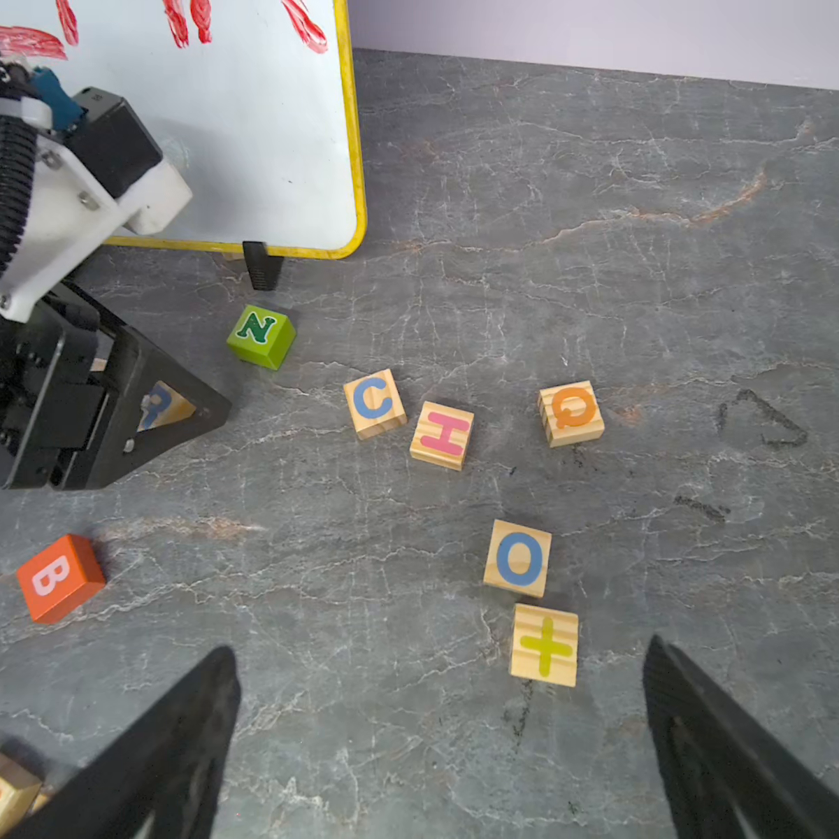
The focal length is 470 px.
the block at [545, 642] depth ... 22.1cm
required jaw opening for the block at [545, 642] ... 3.0cm
